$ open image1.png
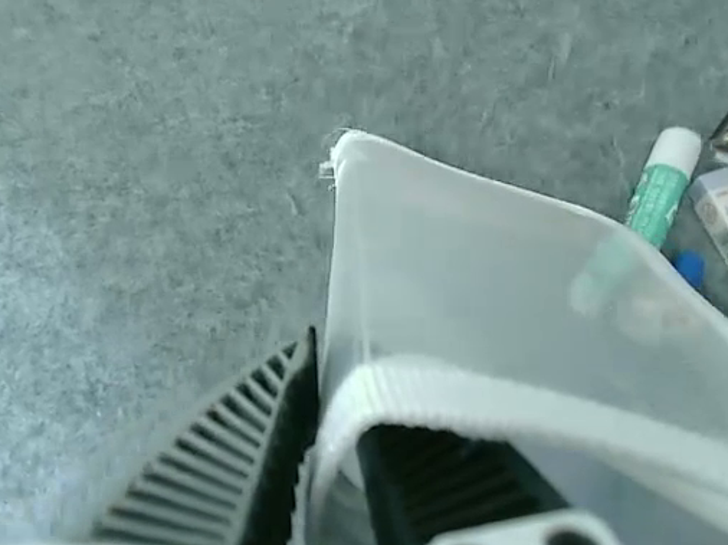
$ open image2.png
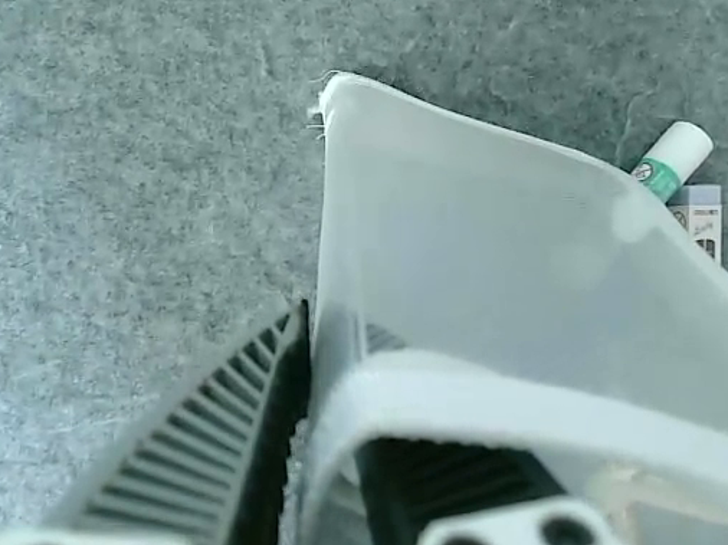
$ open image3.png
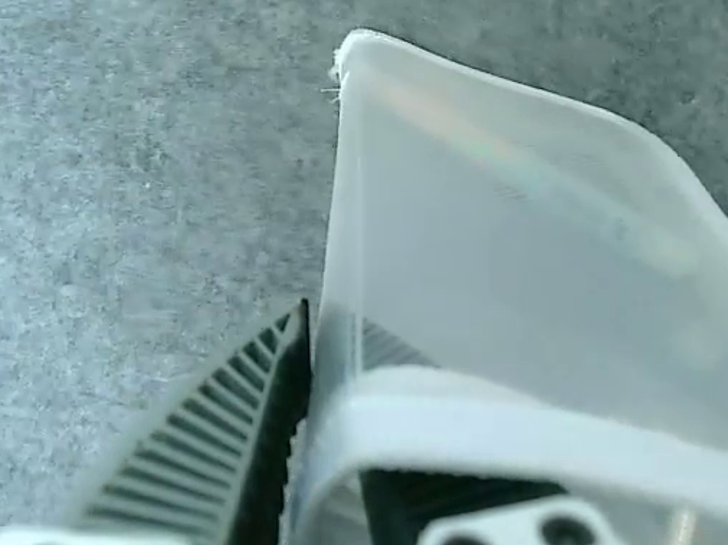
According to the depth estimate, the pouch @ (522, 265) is 24.4cm from the camera.
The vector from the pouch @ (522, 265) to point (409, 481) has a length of 16.8cm.
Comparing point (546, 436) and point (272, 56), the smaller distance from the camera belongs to point (546, 436).
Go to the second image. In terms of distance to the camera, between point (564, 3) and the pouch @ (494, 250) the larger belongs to point (564, 3).
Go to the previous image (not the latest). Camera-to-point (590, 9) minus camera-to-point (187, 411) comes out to 18.9cm.
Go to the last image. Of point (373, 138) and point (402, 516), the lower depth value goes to point (402, 516).
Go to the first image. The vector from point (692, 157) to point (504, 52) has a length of 11.6cm.
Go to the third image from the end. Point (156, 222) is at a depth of 34.4cm.
